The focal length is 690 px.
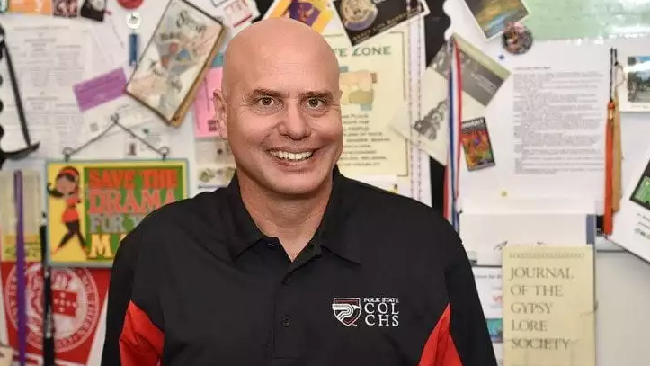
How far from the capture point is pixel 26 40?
4.84 feet

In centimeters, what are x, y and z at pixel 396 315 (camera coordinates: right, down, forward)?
(10, 19, 100)

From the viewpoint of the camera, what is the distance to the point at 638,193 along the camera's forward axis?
129cm

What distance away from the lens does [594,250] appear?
1300mm

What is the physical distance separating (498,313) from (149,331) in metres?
0.68

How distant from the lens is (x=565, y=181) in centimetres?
131

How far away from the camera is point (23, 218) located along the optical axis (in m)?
1.48

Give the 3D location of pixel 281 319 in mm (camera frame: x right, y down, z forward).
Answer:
(-61, 193, 968)

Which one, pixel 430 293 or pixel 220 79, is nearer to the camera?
pixel 430 293

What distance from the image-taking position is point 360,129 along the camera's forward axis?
1370 mm

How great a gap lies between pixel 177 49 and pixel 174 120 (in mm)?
144

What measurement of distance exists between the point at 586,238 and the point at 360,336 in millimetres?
552

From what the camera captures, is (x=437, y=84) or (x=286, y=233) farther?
(x=437, y=84)

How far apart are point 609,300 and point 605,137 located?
1.03 ft

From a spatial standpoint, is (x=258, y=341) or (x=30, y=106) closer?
(x=258, y=341)

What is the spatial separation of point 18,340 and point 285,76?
38.4 inches

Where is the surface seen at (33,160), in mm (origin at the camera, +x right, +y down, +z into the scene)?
(-633, -49, 1486)

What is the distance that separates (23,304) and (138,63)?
0.59m

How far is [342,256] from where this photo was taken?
101cm

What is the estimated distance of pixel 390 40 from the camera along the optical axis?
53.1 inches

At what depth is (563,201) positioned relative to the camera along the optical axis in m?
1.30
